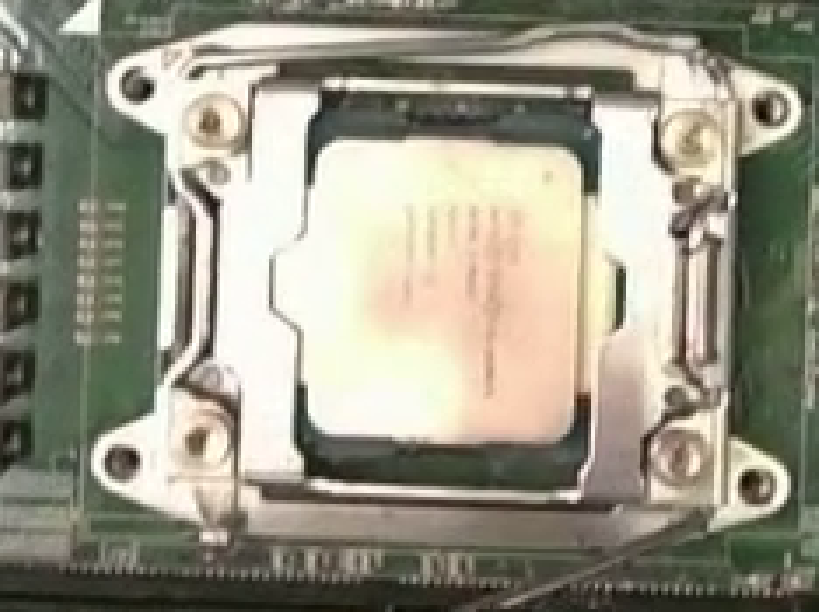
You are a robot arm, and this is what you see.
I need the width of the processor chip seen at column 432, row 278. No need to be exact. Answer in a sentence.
That'd be about 2 inches.
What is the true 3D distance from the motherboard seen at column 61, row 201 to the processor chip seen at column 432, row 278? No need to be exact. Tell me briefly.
About 2 inches.
